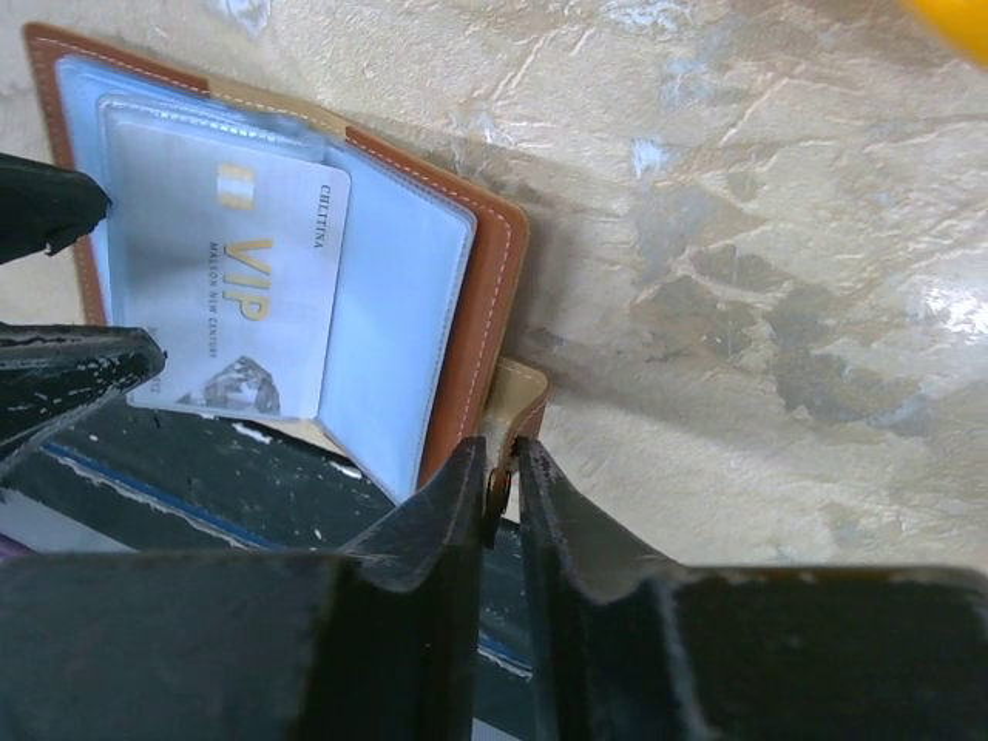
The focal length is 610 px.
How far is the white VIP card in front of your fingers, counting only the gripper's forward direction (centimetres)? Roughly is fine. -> 5 cm along the approach axis.
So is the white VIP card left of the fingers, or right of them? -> Left, I think.
